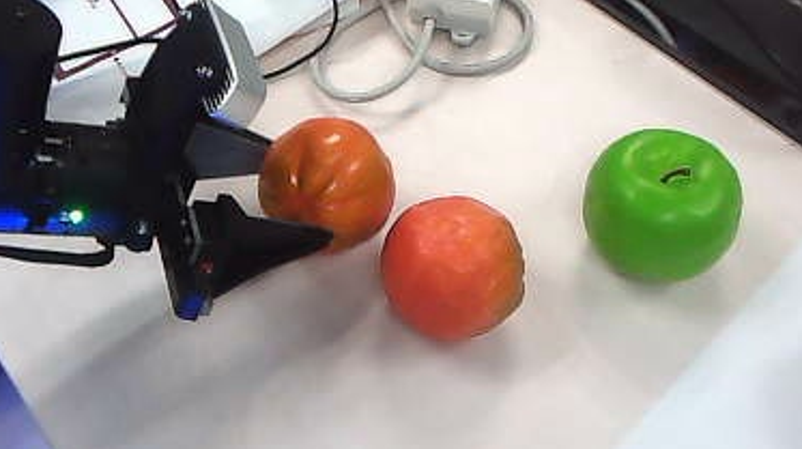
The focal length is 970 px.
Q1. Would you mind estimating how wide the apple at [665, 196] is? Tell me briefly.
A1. It measures about 78mm.

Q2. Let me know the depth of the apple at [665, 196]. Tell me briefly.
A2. Depth: 495mm.

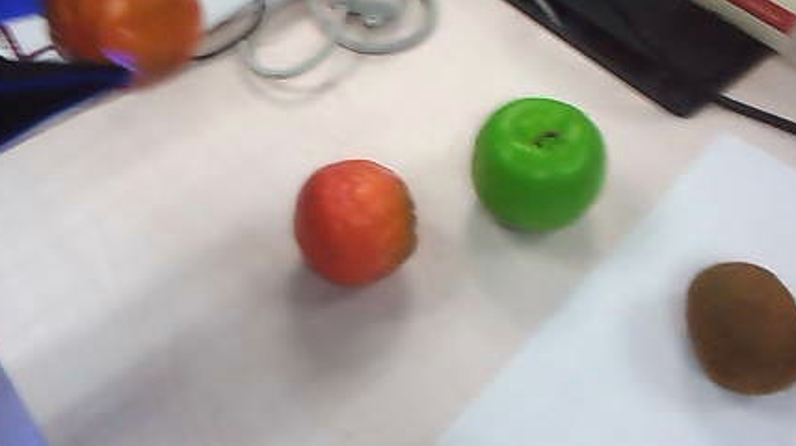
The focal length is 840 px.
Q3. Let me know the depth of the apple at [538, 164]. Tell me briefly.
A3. Depth: 487mm.

